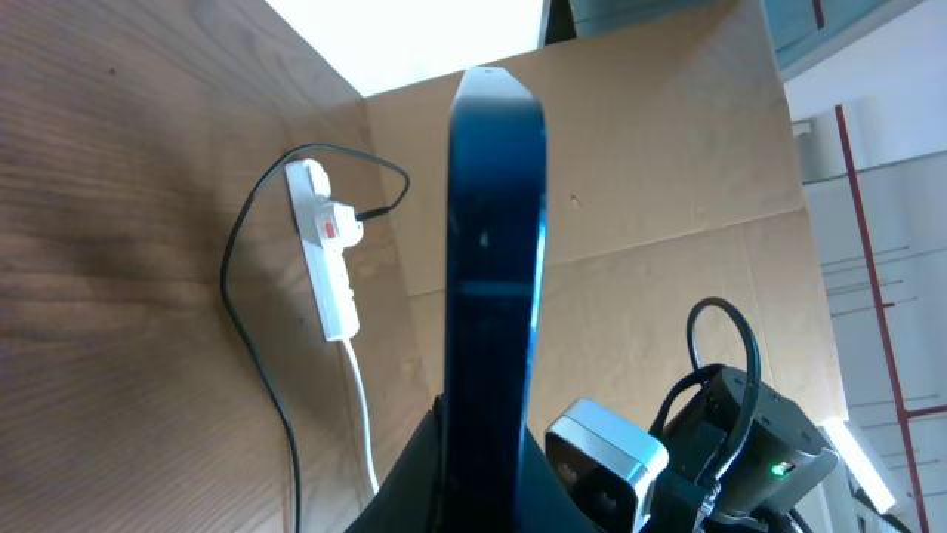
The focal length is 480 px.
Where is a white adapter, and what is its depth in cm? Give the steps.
Pixel: (330, 228)
Edges: (314, 161), (355, 333)
Size in the image = √((355 − 314)² + (333 − 161)²) = 177 px
True size ≈ 20.5 cm
Distance = focal length × true size ÷ size in the image = 480 × 20.5 ÷ 177 = 55.6 cm
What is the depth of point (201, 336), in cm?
34.2
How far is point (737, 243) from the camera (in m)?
0.88
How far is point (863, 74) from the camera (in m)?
2.21
